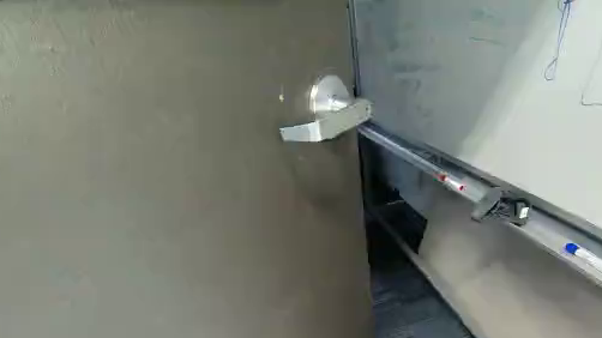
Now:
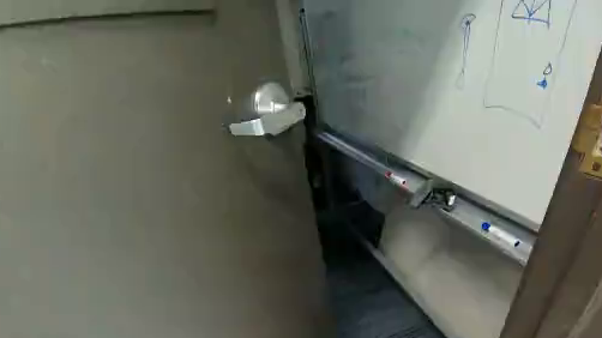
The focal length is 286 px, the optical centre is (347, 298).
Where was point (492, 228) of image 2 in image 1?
[580, 251]
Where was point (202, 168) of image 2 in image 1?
[245, 182]
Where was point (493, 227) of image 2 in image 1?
[582, 250]
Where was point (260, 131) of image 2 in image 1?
[318, 136]
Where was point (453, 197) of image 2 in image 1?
[527, 209]
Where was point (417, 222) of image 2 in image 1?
[468, 229]
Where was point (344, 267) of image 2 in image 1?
[381, 272]
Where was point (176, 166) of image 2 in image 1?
[216, 181]
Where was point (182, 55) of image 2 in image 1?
[228, 40]
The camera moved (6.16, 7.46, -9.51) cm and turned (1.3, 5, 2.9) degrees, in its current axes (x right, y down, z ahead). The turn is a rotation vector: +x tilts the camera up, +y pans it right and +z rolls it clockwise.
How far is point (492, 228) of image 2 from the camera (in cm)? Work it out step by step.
Same point in image 1: (580, 251)
Lens distortion: small
With the camera's turn undone = (580, 251) rotated by (-1.3, -5, -2.9) degrees = (538, 250)
Parallax in x = 538 − 492 = 46 px
Pixels from centre = 538 − 347 = 191 px
Depth = (focal length × move right − pixels from centre × move ahead) ÷ parallax = (286 × 6.16 − 191 × (-9.51)) ÷ 46 = (1761.76 − (-1816.41)) ÷ 46 = 3578.17 ÷ 46 = 77.8 cm
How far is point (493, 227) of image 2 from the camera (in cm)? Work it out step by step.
Same point in image 1: (582, 250)
Lens distortion: small
With the camera's turn undone = (582, 250) rotated by (-1.3, -5, -2.9) degrees = (540, 249)
Parallax in x = 540 − 493 = 47 px
Pixels from centre = 540 − 347 = 193 px
Depth = (focal length × move right − pixels from centre × move ahead) ÷ parallax = (286 × 6.16 − 193 × (-9.51)) ÷ 47 = (1761.76 − (-1835.43)) ÷ 47 = 3597.19 ÷ 47 = 76.5 cm
